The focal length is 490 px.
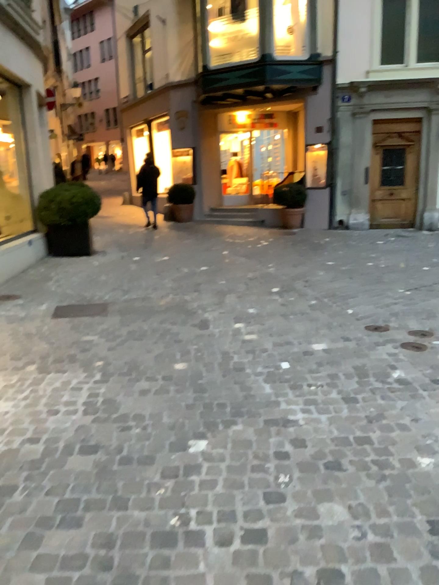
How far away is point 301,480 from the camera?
2088 mm

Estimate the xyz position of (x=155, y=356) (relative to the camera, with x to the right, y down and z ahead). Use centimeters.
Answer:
(-45, 51, 352)

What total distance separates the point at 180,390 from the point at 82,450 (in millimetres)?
782

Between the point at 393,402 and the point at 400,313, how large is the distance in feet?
6.10

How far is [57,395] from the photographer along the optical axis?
291cm

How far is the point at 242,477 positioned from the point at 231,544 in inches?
15.3

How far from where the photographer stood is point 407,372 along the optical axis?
319 centimetres

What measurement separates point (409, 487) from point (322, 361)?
1.43 m

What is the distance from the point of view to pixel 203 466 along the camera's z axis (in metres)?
2.20

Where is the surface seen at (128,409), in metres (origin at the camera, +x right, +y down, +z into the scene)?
(-0.51, 0.69, 2.74)

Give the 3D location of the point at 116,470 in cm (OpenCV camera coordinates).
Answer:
(-45, 82, 216)

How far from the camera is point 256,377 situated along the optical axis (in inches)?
125

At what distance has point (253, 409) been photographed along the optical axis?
2.74 m

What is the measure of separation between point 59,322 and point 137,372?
141 cm

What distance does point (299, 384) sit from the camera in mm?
3064

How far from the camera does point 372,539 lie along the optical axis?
175cm

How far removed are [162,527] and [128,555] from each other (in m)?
0.17

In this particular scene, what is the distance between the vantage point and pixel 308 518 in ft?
6.10
